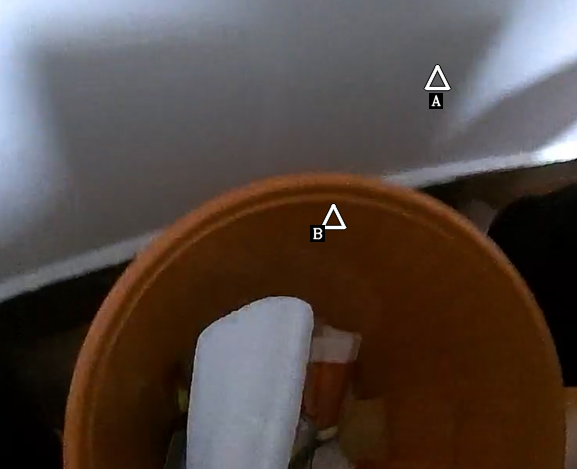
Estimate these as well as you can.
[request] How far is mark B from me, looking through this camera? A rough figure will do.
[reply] 24 centimetres.
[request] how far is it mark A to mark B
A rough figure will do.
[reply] 12 centimetres.
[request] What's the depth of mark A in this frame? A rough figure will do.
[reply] 28 centimetres.
